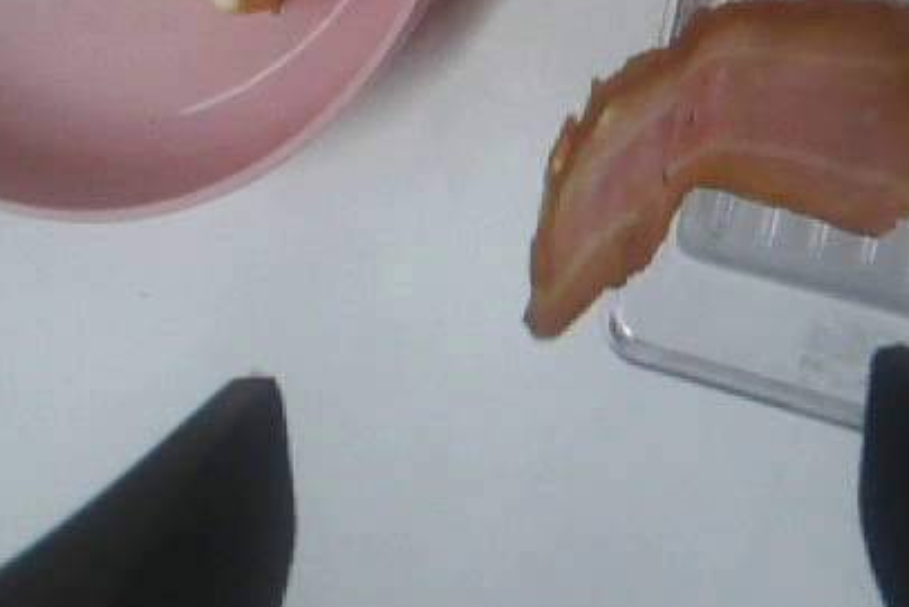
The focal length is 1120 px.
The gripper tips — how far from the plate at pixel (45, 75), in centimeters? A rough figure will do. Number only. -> 22
